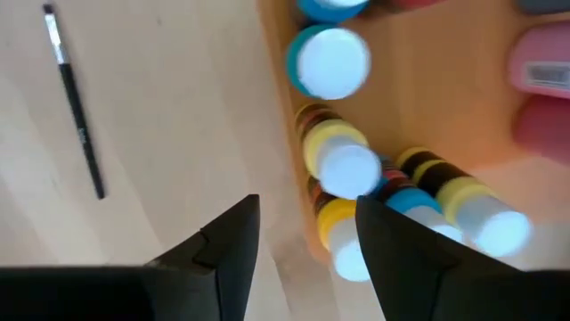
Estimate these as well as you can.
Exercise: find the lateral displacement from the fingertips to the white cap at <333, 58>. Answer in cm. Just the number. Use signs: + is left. -0.9
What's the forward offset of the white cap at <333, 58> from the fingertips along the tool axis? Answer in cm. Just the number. 2.2
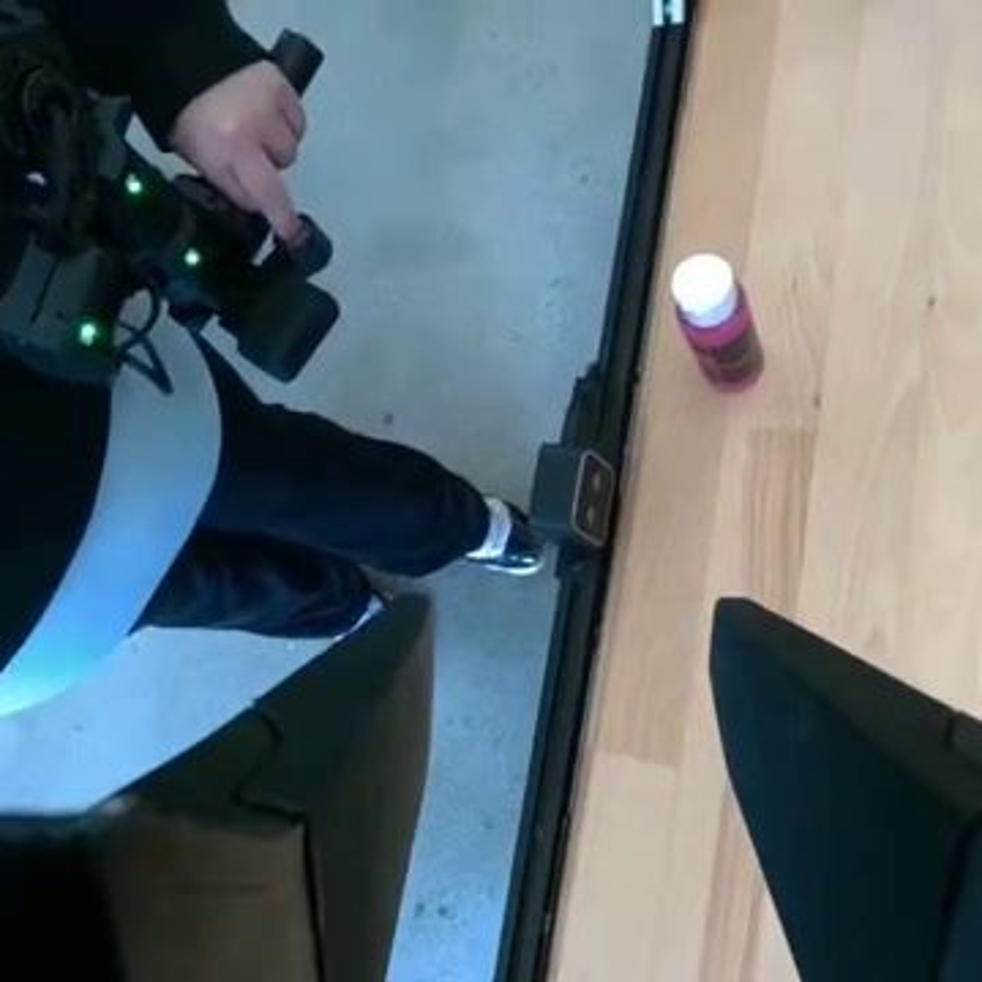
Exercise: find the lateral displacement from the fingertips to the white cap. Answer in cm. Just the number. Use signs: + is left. -8.1
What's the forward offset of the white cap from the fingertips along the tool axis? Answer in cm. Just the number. 30.6
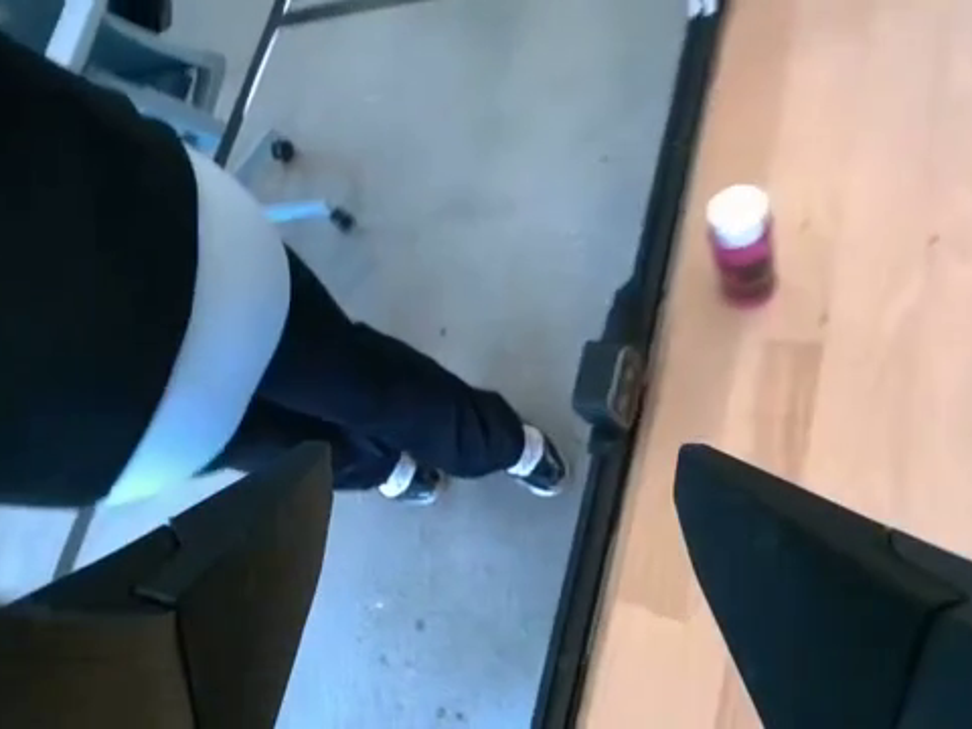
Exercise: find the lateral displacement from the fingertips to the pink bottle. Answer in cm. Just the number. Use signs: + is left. -14.4
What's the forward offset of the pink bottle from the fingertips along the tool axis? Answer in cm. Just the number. 25.7
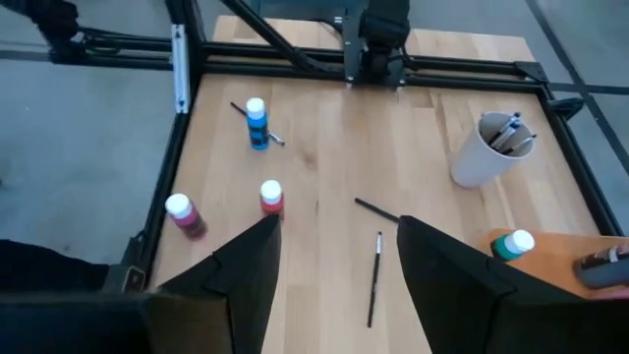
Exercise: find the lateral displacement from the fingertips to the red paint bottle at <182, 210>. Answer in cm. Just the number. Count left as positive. +17.4
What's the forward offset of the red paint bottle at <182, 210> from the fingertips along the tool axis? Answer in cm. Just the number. 26.0
